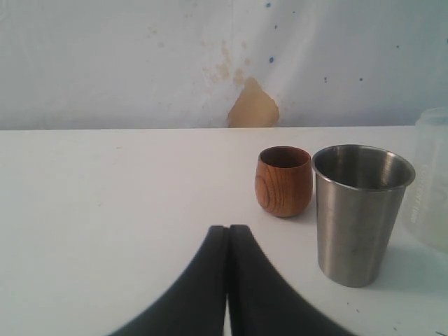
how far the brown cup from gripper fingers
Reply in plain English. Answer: Right now, the brown cup is 293 millimetres from the gripper tips.
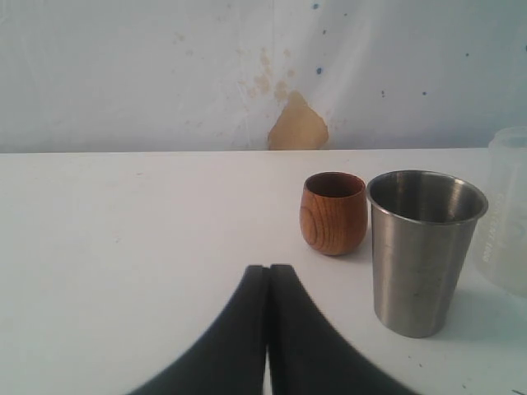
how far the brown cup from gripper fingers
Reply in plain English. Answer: Right now, the brown cup is 295 millimetres from the gripper tips.
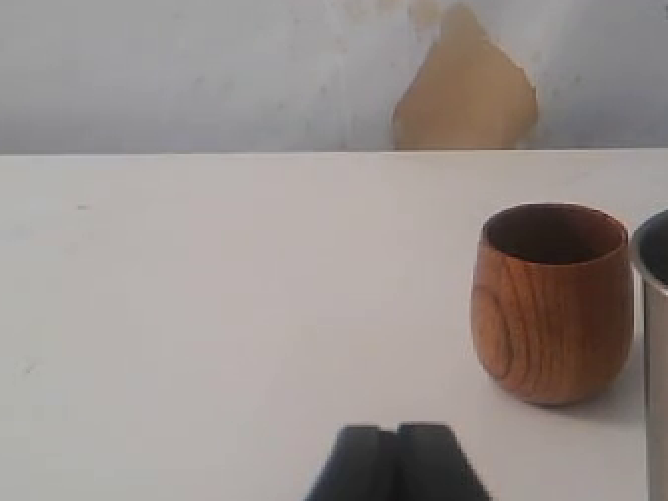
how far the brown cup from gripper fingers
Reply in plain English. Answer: Right now, the brown cup is 294 millimetres from the gripper tips.
